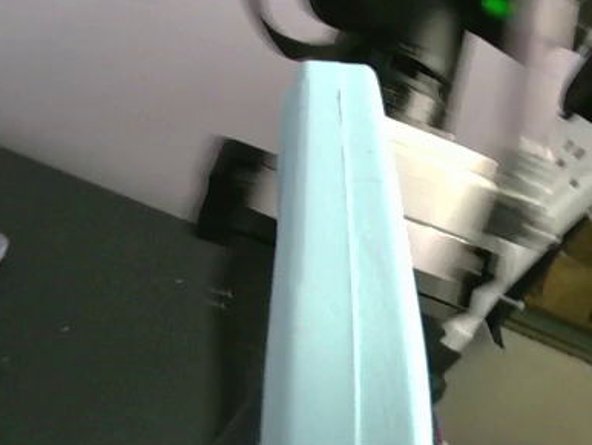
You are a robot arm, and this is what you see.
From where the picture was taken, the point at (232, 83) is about 71 cm away.
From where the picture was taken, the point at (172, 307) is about 58 cm away.
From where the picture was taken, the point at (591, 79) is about 43 cm away.
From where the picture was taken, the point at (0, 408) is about 42 cm away.
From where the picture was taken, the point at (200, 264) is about 66 cm away.
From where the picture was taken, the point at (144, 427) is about 46 cm away.
